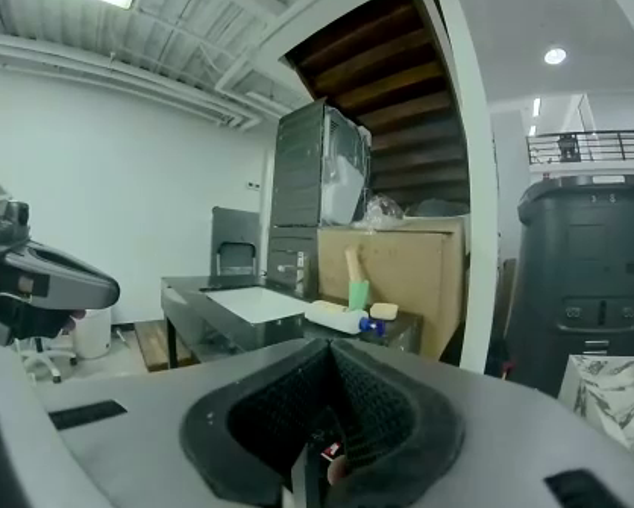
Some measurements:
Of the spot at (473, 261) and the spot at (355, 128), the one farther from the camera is the spot at (355, 128).
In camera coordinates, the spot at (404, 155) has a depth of 2.26 m.
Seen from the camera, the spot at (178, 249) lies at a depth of 2.48 m.
